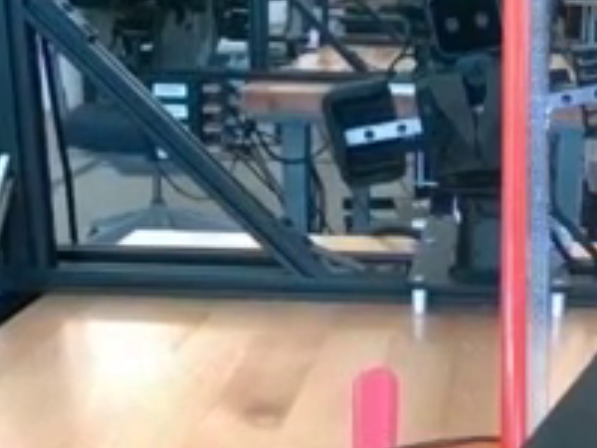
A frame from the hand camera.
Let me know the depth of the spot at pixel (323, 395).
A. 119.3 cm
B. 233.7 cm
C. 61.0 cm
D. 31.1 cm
C. 61.0 cm
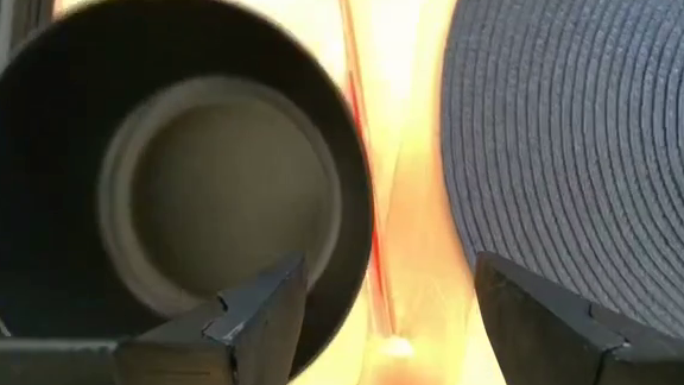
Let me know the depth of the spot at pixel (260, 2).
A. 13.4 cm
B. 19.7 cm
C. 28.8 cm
B. 19.7 cm
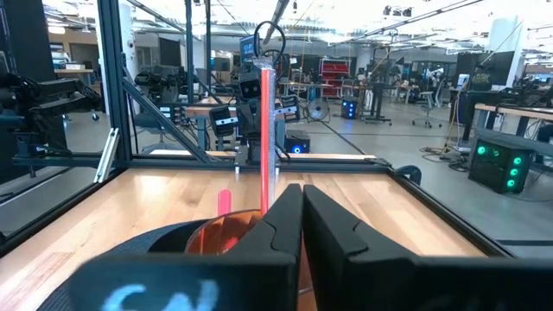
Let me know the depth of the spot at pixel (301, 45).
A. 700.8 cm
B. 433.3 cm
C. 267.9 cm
B. 433.3 cm
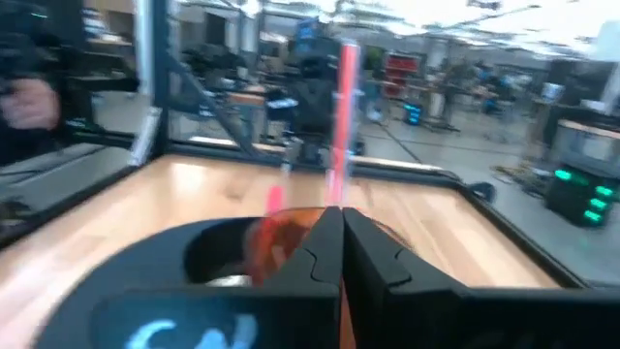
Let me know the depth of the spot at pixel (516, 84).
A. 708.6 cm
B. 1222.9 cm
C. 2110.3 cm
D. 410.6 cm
D. 410.6 cm
